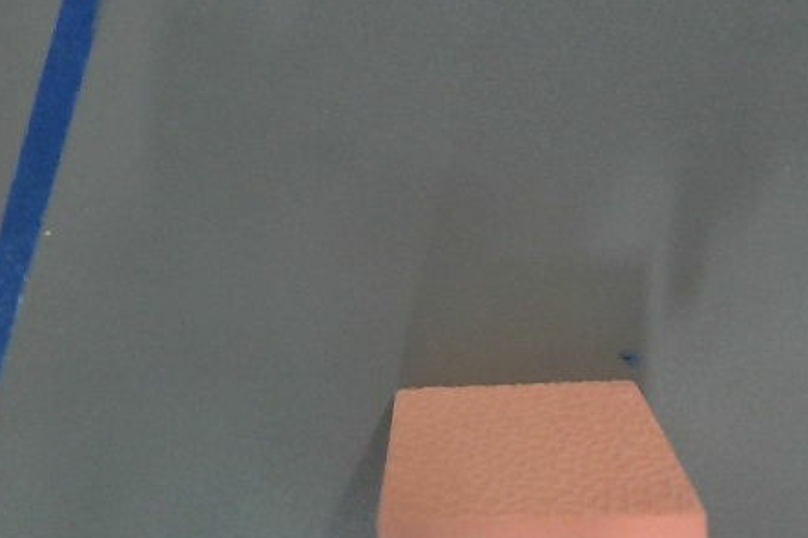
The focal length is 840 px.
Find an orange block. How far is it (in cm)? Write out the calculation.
Pixel: (529, 486)
Edges: (383, 484), (690, 484)
Apparent size = 690 - 383 = 307 px
True size ≈ 5.9 cm
Depth = focal length × true size / apparent size = 840 × 5.9 / 307 = 16.1 cm
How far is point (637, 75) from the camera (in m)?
0.204
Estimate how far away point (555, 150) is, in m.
0.207
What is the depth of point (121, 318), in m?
0.215
